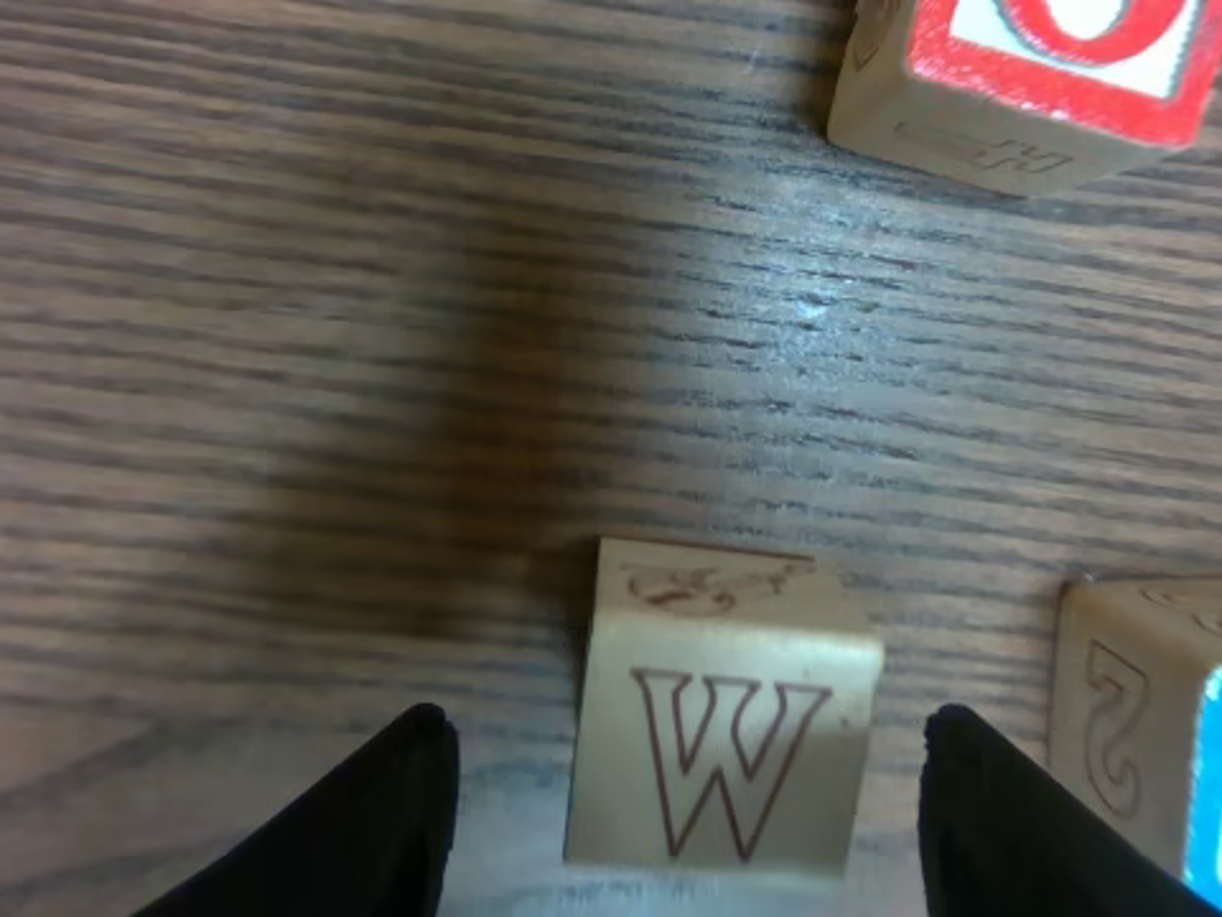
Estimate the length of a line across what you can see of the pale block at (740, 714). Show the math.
Actual size ≈ 2.9 cm
Edge pixels: (584, 699), (868, 728)
Apparent size = √((868 − 584)² + (728 − 699)²) = 285 px
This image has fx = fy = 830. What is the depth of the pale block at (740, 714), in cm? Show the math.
Distance from the camera = focal length × actual size ÷ apparent size = 830 × 2.9 ÷ 285 = 8.4 cm
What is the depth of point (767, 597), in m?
0.093
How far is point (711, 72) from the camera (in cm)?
10.3
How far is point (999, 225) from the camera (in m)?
0.108
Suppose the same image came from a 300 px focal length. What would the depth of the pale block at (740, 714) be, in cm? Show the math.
Distance from the camera = focal length × actual size ÷ apparent size = 300 × 2.9 ÷ 285 = 3.1 cm
